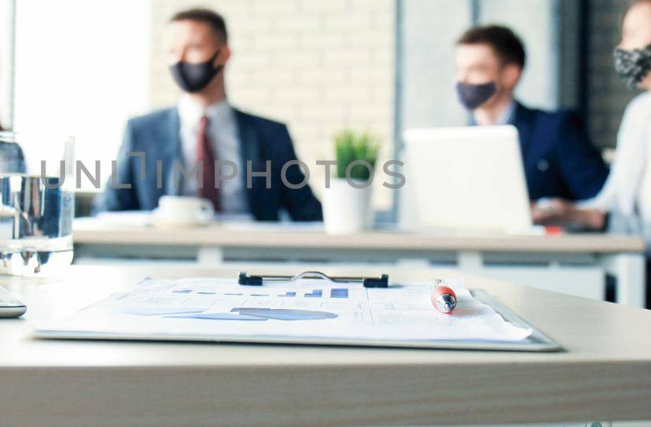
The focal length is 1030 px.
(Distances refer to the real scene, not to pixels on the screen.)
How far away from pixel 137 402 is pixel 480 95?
9.72ft

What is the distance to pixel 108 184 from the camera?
312 cm

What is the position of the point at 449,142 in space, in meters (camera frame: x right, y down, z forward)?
(0.28, -0.17, 2.40)

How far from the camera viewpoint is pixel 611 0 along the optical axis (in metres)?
4.99

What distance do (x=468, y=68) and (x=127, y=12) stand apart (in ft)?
8.94

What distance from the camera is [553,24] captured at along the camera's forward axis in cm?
456

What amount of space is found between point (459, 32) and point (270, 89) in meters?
1.20

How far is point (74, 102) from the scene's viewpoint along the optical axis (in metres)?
5.01

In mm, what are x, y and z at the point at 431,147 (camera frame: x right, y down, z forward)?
(246, -155, 2442)

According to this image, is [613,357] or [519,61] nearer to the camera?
[613,357]

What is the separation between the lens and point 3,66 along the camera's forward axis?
175 inches

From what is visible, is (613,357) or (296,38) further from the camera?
(296,38)

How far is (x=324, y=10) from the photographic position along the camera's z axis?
211 inches

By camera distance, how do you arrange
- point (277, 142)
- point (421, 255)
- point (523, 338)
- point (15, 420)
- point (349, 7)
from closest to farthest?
point (15, 420) → point (523, 338) → point (421, 255) → point (277, 142) → point (349, 7)

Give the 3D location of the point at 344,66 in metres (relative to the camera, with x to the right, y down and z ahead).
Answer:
(0.10, -0.77, 5.35)

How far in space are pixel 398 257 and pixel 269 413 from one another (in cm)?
189

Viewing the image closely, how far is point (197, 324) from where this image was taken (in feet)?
1.90

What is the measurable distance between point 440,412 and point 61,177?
1.63 ft

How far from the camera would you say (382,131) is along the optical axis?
5.27 metres

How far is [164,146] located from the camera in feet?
10.4

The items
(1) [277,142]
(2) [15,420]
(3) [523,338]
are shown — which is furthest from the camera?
(1) [277,142]

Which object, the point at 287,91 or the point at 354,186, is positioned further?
the point at 287,91

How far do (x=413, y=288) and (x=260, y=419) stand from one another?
1.27 feet
